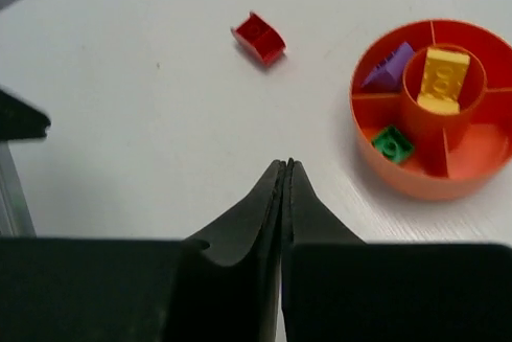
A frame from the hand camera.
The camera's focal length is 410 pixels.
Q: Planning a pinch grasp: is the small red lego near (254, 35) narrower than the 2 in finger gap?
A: Yep.
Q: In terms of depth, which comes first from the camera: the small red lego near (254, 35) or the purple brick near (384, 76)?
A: The purple brick.
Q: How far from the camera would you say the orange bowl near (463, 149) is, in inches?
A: 15.4 in.
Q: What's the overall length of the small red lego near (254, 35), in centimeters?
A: 5.5 cm.
